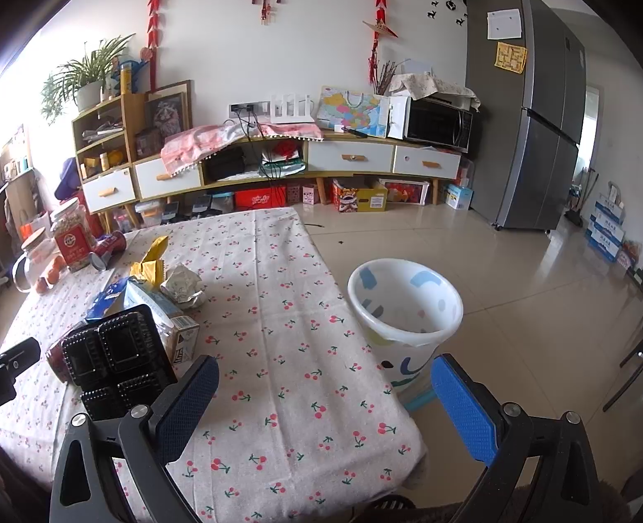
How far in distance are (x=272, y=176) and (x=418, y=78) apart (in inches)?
37.08

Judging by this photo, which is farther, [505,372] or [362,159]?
[362,159]

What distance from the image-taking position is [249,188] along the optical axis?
4.342 feet

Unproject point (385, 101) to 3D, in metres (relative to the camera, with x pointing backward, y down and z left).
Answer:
(-1.293, -0.976, -0.375)

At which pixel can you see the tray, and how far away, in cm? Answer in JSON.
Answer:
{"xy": [113, 361], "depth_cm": 15.5}

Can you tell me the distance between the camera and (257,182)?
132.3 centimetres

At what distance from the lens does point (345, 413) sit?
0.697 feet

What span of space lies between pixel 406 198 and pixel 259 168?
902 millimetres

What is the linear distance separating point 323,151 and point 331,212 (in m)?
0.336

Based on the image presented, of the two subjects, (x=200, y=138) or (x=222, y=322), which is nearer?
(x=222, y=322)

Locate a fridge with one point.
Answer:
(527, 116)

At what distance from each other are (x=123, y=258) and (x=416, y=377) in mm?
625

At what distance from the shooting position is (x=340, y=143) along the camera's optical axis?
122.3cm

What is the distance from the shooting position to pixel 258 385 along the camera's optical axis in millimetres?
232

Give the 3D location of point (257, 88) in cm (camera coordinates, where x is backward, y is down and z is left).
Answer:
(-119.2, -100.0, 36.5)

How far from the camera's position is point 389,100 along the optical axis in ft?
4.203

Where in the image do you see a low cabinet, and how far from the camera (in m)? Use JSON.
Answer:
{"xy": [353, 158], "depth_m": 1.282}

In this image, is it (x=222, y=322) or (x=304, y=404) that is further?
(x=222, y=322)

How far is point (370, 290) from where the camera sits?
0.465 m

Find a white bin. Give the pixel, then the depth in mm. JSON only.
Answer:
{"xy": [403, 319], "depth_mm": 495}

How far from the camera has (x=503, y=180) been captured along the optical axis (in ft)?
4.004
